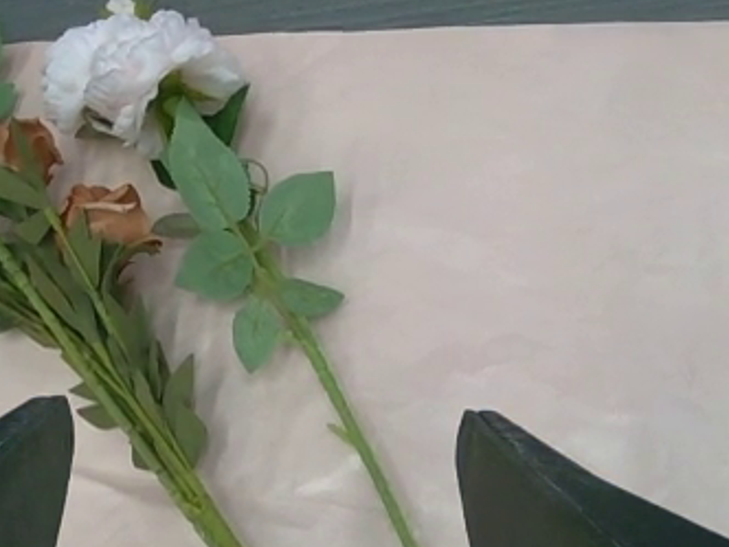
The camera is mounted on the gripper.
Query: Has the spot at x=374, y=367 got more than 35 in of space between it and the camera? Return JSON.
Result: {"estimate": false}
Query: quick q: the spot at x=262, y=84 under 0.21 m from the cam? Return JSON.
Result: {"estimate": false}
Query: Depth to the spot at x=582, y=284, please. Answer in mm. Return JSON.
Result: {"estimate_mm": 373}
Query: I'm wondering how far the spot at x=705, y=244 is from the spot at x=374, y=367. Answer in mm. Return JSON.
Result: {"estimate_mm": 146}
